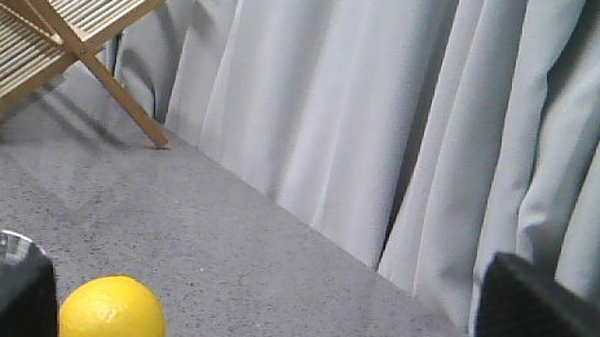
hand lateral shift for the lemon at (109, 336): 91 mm left
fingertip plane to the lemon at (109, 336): 189 mm
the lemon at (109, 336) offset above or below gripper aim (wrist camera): 159 mm down
